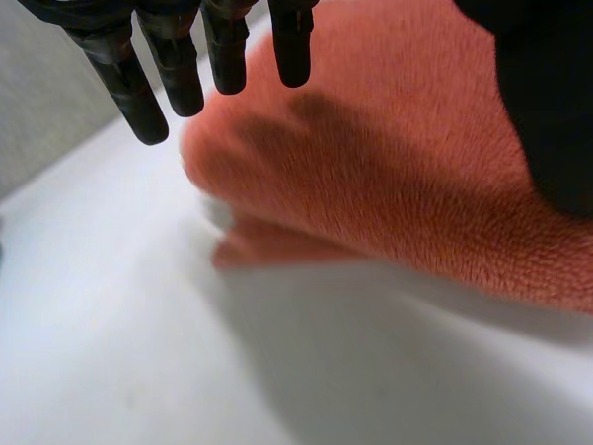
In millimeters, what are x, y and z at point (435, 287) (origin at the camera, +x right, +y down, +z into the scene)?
(55, 26, 152)

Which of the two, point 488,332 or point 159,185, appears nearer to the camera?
point 488,332

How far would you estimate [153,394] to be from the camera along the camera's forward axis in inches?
6.58

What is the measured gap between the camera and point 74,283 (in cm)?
26.5

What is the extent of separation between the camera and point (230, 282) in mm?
198

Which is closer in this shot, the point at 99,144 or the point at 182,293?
the point at 182,293

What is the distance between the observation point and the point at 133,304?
0.218 meters

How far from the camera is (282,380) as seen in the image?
14.7cm

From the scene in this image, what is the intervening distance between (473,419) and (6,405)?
0.227 meters

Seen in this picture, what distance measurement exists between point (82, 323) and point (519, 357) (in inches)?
8.84

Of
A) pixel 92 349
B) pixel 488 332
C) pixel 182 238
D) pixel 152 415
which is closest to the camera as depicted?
pixel 488 332

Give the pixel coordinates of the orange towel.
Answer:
(411, 185)

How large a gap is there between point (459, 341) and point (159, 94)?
58.6 cm

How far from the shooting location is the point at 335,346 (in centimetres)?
14.8

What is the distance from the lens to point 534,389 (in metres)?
0.115

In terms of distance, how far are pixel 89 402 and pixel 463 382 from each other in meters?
0.164

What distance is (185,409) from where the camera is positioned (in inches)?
6.10

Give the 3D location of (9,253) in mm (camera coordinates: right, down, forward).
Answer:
(-271, 29, 367)
